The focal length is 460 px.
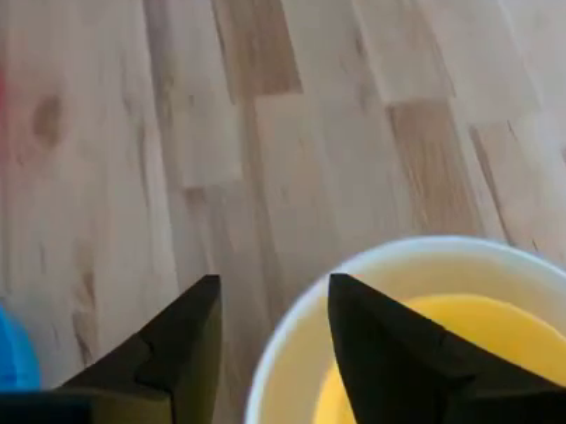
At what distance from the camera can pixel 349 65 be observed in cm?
28.1

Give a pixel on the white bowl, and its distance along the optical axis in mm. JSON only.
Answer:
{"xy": [272, 346], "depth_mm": 172}

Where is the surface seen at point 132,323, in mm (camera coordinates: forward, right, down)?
(228, -78, 58)

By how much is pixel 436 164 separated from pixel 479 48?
3.31 inches

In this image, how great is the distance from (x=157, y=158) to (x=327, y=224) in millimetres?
102

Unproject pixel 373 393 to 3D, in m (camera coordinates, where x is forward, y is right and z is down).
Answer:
(0.082, 0.016, 0.032)

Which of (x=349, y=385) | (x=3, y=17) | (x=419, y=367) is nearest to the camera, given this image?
(x=419, y=367)

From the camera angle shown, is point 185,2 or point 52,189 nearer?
point 52,189

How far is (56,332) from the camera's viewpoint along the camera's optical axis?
224 mm

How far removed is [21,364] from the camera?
18.3cm

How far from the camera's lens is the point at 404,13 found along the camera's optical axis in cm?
29.5

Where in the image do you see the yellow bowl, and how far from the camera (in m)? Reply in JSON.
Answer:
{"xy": [496, 328], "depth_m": 0.199}

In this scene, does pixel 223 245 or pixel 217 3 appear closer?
pixel 223 245

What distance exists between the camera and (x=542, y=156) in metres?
0.269

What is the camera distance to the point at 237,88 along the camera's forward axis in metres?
0.272

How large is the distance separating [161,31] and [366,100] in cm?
13.4

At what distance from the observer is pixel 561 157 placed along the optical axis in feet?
0.885

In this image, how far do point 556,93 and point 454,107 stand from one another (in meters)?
0.061

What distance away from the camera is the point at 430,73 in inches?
11.11
